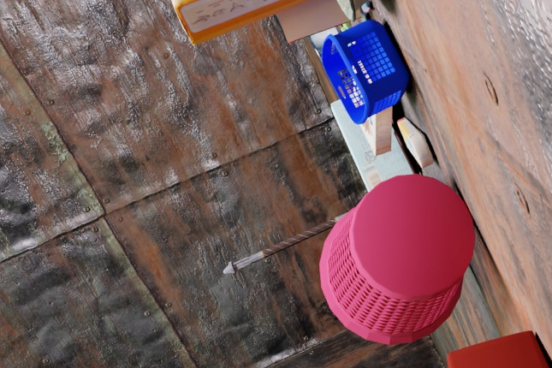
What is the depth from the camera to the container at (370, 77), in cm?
84.1
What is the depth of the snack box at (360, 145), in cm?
116.0
